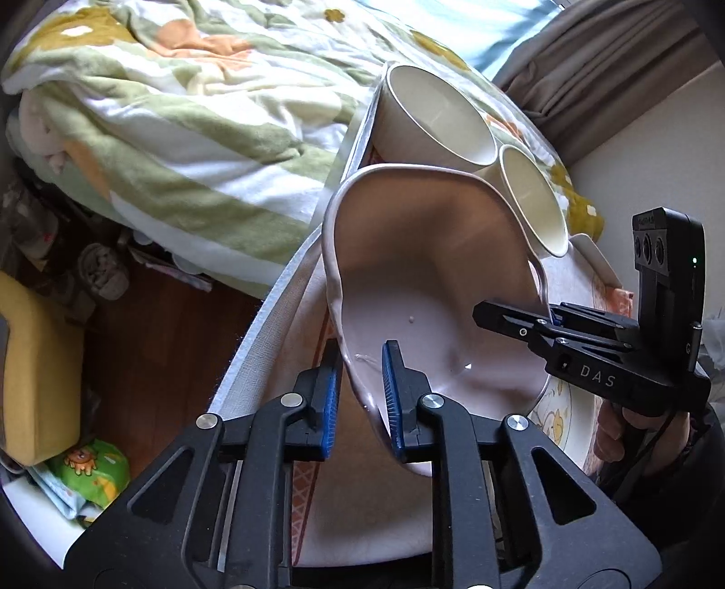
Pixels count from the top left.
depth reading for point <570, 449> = 0.204 m
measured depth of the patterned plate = 0.220 m
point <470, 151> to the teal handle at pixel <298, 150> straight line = teal handle not found
